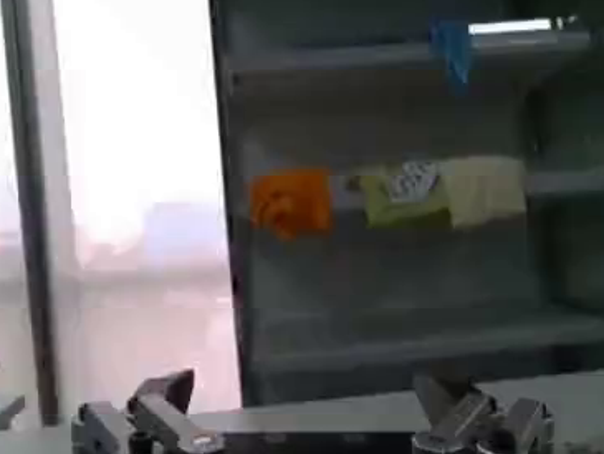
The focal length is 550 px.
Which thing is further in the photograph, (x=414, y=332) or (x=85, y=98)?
(x=85, y=98)

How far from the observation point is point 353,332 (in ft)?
4.69

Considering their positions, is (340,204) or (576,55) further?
(576,55)

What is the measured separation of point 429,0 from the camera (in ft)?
5.59

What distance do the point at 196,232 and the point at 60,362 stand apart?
2.094 ft

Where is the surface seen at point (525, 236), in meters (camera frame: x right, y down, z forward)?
(0.669, 0.029, 1.679)

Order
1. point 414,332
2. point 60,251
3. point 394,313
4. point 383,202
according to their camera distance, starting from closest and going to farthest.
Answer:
point 383,202, point 414,332, point 394,313, point 60,251

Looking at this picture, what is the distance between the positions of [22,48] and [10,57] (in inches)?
1.84

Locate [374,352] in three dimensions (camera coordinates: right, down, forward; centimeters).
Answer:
(16.5, 28.8, 125.6)

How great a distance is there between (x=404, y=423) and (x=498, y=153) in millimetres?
1264

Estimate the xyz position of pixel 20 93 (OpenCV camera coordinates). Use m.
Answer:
(-0.938, -0.443, 1.777)

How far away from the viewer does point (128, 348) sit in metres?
1.79

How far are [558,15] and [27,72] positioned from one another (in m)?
1.62

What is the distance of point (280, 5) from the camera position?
1.66 meters

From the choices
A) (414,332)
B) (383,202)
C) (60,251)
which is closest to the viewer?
(383,202)

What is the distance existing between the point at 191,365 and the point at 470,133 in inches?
45.47

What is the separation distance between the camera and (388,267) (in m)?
1.64

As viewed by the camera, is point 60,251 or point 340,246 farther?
point 60,251

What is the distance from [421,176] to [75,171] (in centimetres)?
115.0

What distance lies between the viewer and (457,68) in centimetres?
129.9

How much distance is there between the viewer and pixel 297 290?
5.282 ft

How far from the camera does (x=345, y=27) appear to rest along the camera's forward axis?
1678 millimetres

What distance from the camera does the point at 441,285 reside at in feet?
5.42
